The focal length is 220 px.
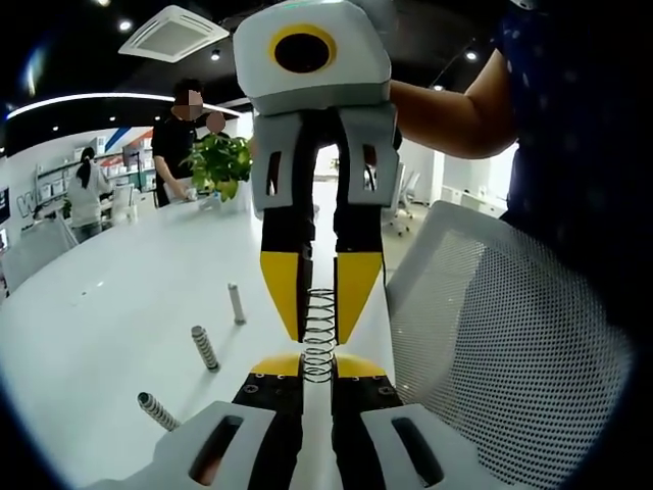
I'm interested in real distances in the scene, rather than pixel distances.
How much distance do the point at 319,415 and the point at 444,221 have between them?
284 mm

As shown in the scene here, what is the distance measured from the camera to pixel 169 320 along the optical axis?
0.802 ft

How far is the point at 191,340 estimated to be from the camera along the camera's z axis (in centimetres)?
21.9

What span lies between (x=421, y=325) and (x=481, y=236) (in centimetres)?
13.1

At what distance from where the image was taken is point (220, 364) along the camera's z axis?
0.636ft

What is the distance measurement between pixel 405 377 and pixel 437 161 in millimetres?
5102

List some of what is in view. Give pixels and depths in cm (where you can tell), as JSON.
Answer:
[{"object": "bare metal pin", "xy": [236, 302], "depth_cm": 24.6}, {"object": "spring", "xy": [317, 361]}]

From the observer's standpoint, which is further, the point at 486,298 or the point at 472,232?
the point at 472,232

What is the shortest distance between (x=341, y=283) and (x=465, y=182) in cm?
486.2

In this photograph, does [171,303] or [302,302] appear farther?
[171,303]

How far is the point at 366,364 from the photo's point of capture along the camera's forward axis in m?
0.091

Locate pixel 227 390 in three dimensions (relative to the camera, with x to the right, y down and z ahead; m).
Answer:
(-0.093, 0.134, 0.166)

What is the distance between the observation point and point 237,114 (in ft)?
15.393

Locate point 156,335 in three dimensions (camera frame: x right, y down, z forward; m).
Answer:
(-0.222, 0.109, 0.212)

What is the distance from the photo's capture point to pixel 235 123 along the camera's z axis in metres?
4.808

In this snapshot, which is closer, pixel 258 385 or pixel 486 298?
pixel 258 385

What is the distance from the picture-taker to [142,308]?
252mm

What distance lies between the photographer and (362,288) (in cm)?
9.7
